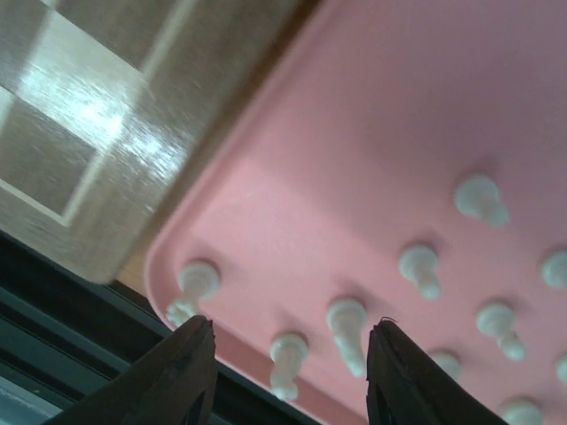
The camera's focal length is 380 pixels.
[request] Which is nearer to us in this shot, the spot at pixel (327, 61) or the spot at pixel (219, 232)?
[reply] The spot at pixel (327, 61).
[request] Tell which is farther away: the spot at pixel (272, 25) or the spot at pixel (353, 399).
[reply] The spot at pixel (353, 399).
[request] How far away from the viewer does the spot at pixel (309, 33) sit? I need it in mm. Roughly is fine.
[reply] ~116 mm.
